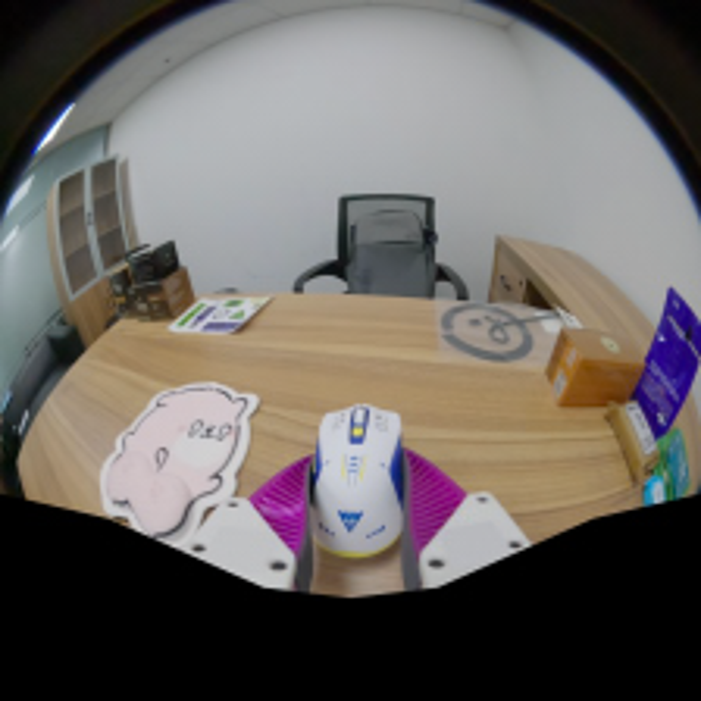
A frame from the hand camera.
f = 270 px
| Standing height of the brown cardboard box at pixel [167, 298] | 80 mm |
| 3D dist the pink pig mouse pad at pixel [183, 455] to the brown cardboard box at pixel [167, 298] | 407 mm |
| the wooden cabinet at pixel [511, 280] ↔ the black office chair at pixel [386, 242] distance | 498 mm |
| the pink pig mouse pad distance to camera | 238 mm |
